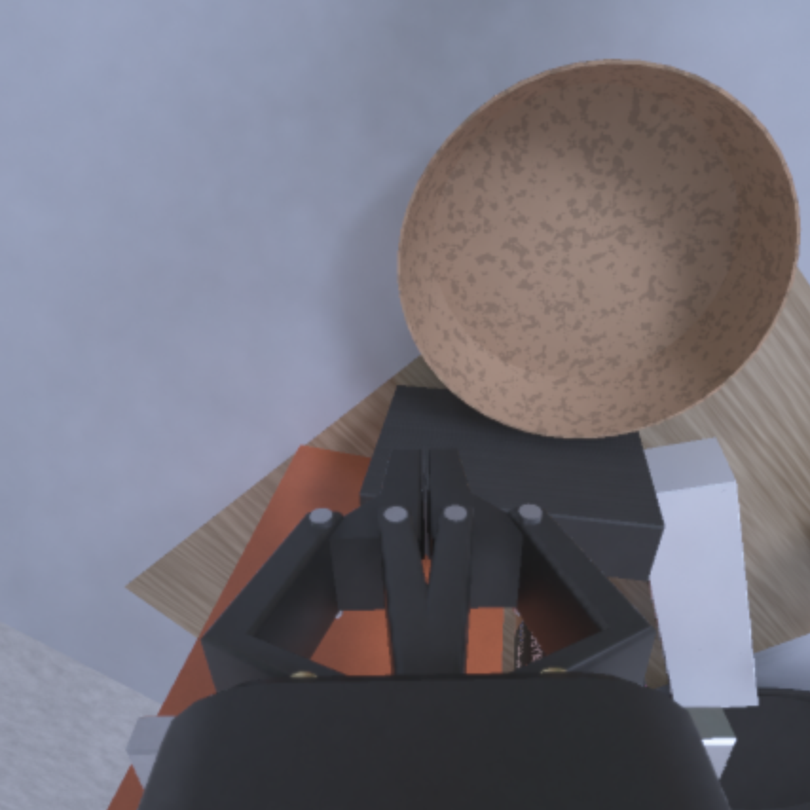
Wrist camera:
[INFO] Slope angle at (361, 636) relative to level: 90 degrees
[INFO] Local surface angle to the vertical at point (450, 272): 90 degrees
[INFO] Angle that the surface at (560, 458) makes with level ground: 90 degrees
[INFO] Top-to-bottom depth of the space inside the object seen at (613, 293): 0.035 m
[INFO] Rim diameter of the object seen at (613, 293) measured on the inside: 0.130 m
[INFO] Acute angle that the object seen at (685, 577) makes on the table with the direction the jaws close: 73 degrees
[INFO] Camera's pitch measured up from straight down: 33 degrees
